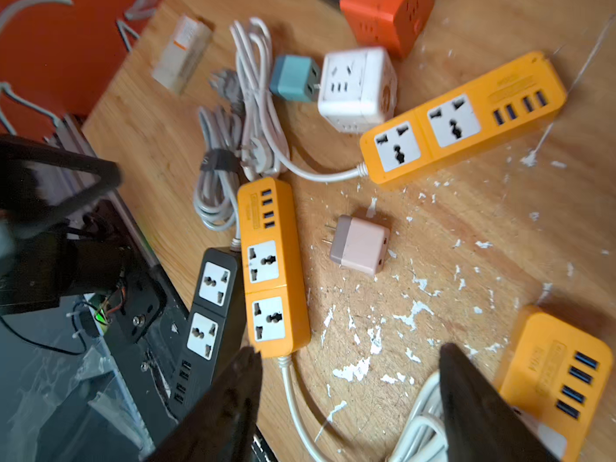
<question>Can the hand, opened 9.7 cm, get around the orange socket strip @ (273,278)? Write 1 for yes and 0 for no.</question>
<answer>1</answer>
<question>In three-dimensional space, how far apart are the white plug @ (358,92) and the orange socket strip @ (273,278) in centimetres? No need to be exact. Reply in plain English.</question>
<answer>A straight line from the white plug @ (358,92) to the orange socket strip @ (273,278) would be 18 cm long.</answer>
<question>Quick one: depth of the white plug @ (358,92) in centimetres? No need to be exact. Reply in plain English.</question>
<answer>From the lens, the white plug @ (358,92) is about 25 cm away.</answer>
